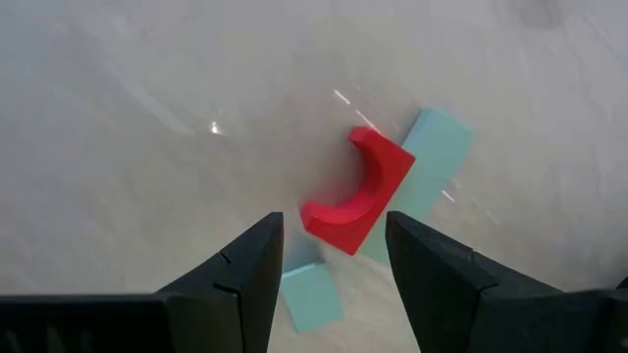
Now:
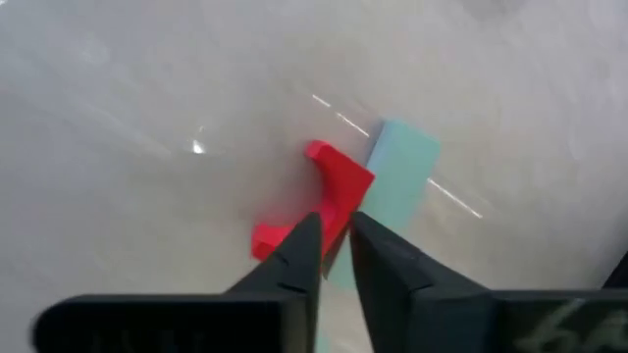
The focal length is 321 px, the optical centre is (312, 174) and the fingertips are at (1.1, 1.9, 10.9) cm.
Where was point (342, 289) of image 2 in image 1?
[373, 263]
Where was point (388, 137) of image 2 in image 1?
[424, 125]
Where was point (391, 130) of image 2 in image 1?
[427, 118]
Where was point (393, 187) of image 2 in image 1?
[423, 173]
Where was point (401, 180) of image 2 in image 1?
[431, 167]
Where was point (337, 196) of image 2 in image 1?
[380, 180]
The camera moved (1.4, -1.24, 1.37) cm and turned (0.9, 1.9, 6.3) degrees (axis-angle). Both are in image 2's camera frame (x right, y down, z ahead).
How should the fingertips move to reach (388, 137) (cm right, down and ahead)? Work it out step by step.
In image 1: (424, 125)
Lens distortion: small
Corrected for the turn = (424, 125) rotated by (-0.9, -1.9, -6.3) degrees = (406, 119)
Parallax in x = 406 − 388 = 18 px
Pixels from centre = 406 − 312 = 94 px
Depth = (focal length × move right − pixels from centre × move ahead) ÷ parallax = (321 × 1.4 − 94 × 1.37) ÷ 18 = (449.4 − 128.78) ÷ 18 = 320.62 ÷ 18 = 17.8 cm
Right of the camera = (x − centre x) × depth ÷ focal length = (388 − 312) × 17.8 ÷ 321 = 4.2 cm
Down from the camera = (y − centre y) × depth ÷ focal length = (137 − 174) × 17.8 ÷ 321 = -2.1 cm
From the fingertips = (right, down, depth) − fingertips = (4.2, -2.1, 17.8) − (1.1, 1.9, 10.9) = (3.1, -4.0, 6.9) cm
Would closing now pinch that exact spot? no
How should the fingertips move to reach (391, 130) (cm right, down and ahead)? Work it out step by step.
In image 1: (427, 118)
Lens distortion: small
Corrected for the turn = (427, 118) rotated by (-0.9, -1.9, -6.3) degrees = (408, 112)
Parallax in y = 112 − 130 = -18 px
Pixels from centre = 112 − 174 = -62 px
Depth = (focal length × move down − pixels from centre × move ahead) ÷ parallax = (321 × (-1.24) − (-62) × 1.37) ÷ (-18) = (-398.04 − (-84.94)) ÷ (-18) = -313.1 ÷ (-18) = 17.4 cm
Right of the camera = (x − centre x) × depth ÷ focal length = (391 − 312) × 17.4 ÷ 321 = 4.3 cm
Down from the camera = (y − centre y) × depth ÷ focal length = (130 − 174) × 17.4 ÷ 321 = -2.4 cm
From the fingertips = (right, down, depth) − fingertips = (4.3, -2.4, 17.4) − (1.1, 1.9, 10.9) = (3.2, -4.3, 6.5) cm
Would closing now pinch that exact spot? no
